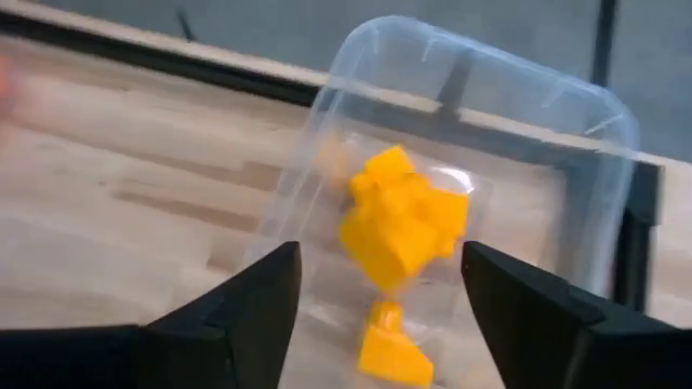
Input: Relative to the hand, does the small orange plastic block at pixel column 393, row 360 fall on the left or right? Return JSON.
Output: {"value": "right"}
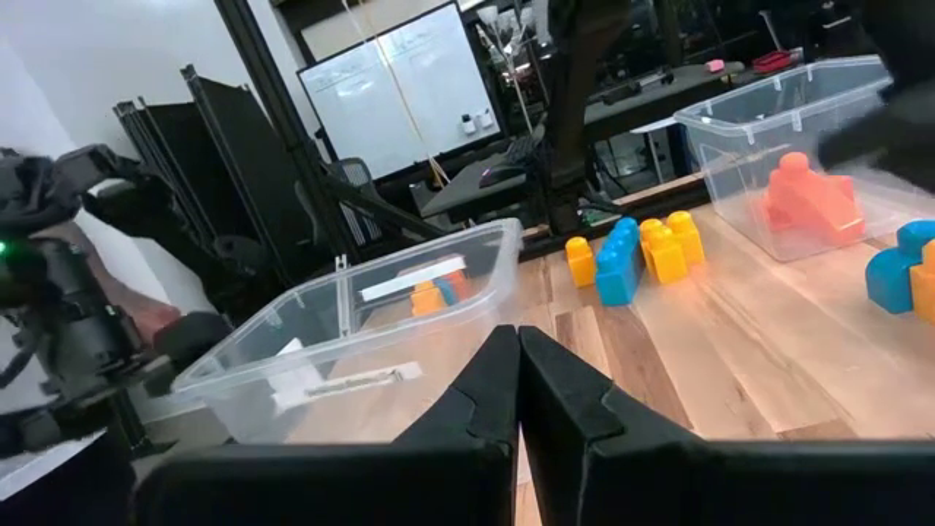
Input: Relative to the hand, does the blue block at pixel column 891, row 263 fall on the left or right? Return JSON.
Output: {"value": "right"}
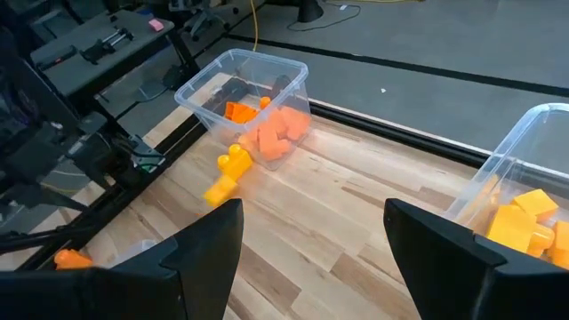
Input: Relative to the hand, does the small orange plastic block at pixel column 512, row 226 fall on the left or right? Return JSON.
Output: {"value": "right"}
